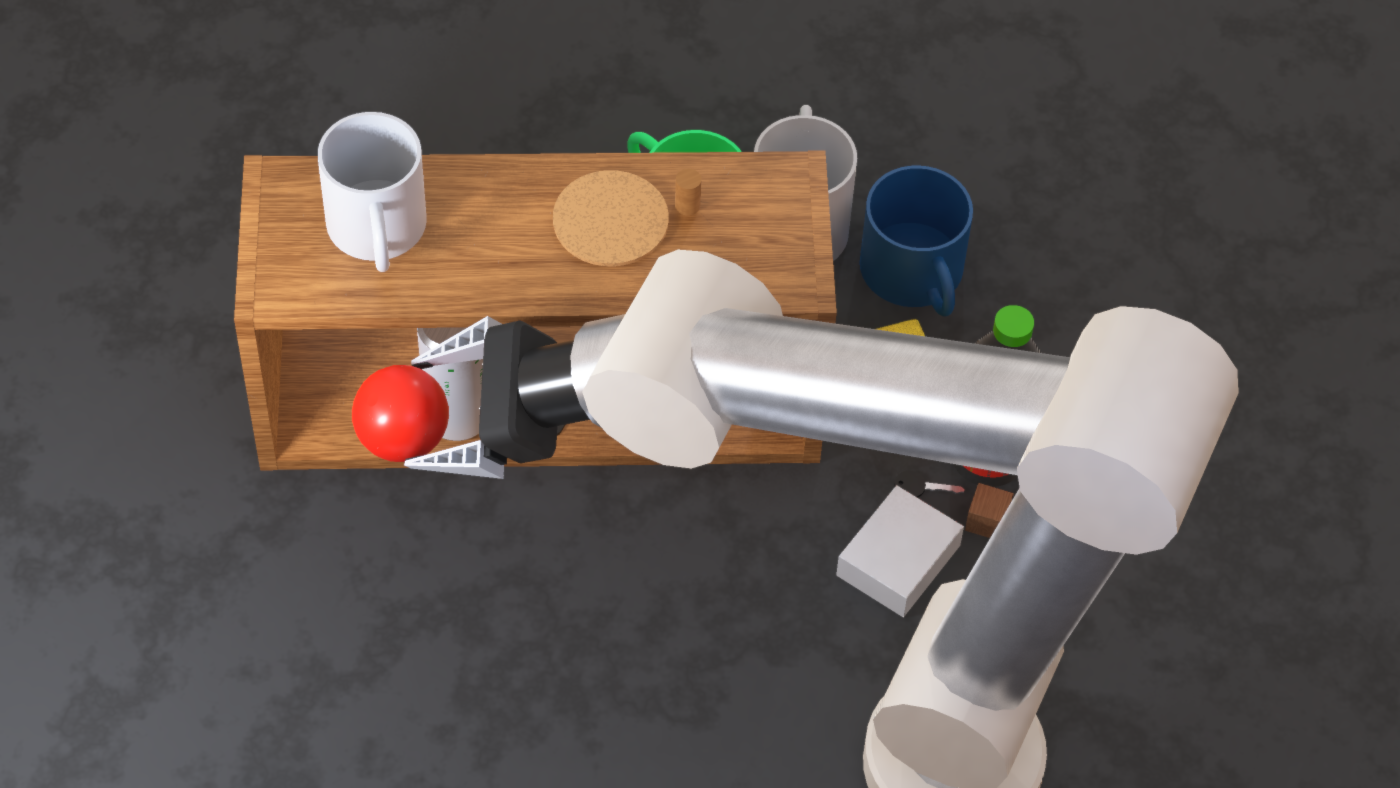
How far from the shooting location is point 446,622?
7.963 ft

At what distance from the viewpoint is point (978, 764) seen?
2.226 metres

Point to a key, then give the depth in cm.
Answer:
(920,485), 250.5 cm

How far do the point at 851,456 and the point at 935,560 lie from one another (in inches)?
5.28

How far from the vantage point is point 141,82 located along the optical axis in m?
2.716

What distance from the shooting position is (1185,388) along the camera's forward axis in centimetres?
188.7

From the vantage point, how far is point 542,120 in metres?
2.705

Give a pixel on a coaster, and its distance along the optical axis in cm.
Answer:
[610, 218], 237.8 cm

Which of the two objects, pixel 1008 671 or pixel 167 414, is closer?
pixel 1008 671

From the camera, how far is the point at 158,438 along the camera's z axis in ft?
8.247

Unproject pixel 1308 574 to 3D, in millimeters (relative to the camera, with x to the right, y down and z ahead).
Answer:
(486, 144, 2472)

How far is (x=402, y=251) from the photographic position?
7.734 feet

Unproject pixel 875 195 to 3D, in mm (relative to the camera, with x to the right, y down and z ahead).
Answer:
(147, -166, 2585)

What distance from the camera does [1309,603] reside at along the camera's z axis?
8.062 ft

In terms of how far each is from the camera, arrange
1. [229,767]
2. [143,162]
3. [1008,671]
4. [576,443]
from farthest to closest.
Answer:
[143,162], [576,443], [229,767], [1008,671]

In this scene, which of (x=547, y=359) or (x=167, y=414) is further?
(x=167, y=414)

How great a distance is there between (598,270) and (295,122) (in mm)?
460

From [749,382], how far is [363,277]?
1.302ft

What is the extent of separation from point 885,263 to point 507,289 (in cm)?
37.6
